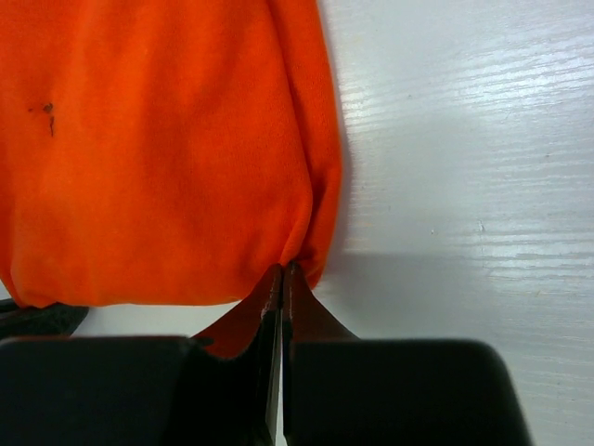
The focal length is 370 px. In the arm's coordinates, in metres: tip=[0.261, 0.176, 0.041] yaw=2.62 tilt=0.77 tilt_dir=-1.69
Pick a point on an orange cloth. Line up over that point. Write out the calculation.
Orange cloth: pixel (167, 149)
Going straight down, the gripper lands at: (302, 261)
Error right in the image ≈ -0.048 m
Error up in the image ≈ 0.051 m
Image right, in the arm's axes = (cos(yaw), sin(yaw)) = (cos(2.62), sin(2.62)) = (-0.867, 0.498)
Image up, in the arm's axes = (-sin(yaw), cos(yaw)) = (-0.498, -0.867)
Move = error right × image right + error up × image up = -0.048 × (-0.867, 0.498) + 0.051 × (-0.498, -0.867) = (0.016, -0.068) m
New position = tip + move = (0.261, 0.176) + (0.016, -0.068) = (0.277, 0.108) m
Length of the move = √(0.016² + (-0.068)²) = 0.070 m
Lined up before moving (within 0.02 m)? 0.070 ≥ 0.02, so no
